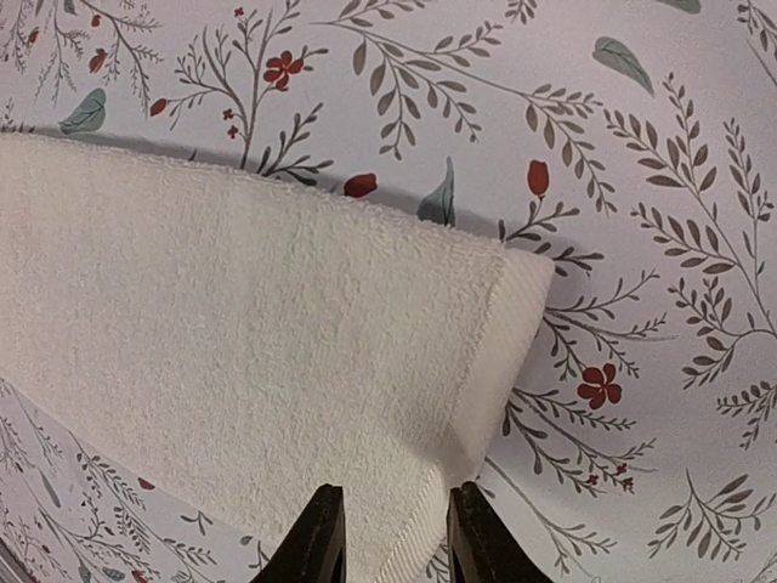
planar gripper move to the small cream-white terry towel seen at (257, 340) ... left 4 cm; up 2 cm
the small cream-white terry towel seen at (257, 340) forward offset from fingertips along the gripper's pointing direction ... 4 cm
